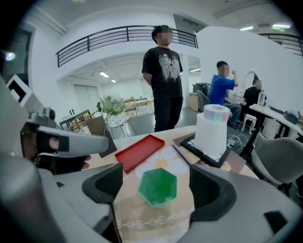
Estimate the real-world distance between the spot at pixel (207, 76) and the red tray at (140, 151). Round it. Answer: Approx. 365 cm.
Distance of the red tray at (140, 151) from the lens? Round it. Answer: Approx. 30 cm.
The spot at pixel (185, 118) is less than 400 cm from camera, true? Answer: Yes.
